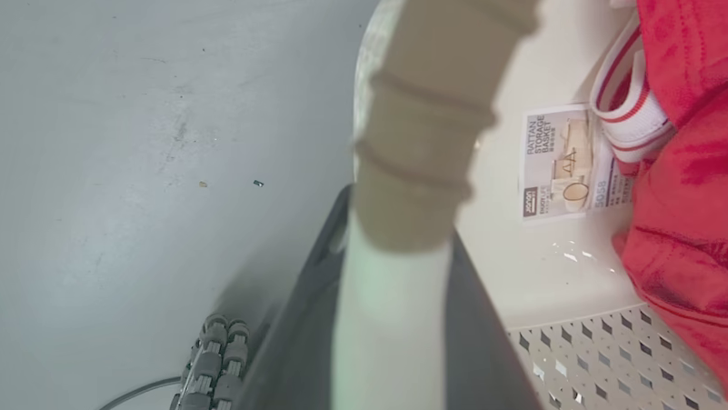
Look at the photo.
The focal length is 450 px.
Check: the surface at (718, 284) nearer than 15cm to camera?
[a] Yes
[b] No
b
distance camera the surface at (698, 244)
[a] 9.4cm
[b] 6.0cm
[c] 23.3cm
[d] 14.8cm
c
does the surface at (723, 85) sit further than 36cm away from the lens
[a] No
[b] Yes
a
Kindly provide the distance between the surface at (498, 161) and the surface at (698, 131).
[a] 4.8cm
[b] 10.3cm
b
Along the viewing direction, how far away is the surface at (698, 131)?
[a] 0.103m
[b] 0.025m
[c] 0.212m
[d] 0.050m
c
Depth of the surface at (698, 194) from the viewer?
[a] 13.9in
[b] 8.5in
b
